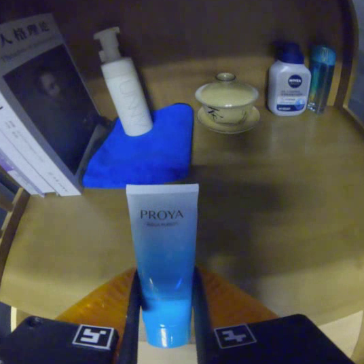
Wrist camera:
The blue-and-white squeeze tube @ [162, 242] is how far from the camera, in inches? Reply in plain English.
Looking through the camera, the blue-and-white squeeze tube @ [162, 242] is about 4.5 in away.
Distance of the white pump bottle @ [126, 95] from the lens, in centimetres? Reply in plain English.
The range from the camera to the white pump bottle @ [126, 95] is 25.3 cm.
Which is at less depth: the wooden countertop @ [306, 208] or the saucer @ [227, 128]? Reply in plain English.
Weighing the wooden countertop @ [306, 208] against the saucer @ [227, 128] for camera distance, the nearer is the wooden countertop.
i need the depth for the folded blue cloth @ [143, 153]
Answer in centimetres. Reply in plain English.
Seen from the camera, the folded blue cloth @ [143, 153] lies at a depth of 25.0 cm.
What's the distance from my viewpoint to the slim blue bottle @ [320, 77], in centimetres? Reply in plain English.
In camera coordinates, the slim blue bottle @ [320, 77] has a depth of 23.8 cm.
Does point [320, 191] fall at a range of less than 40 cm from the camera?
Yes.
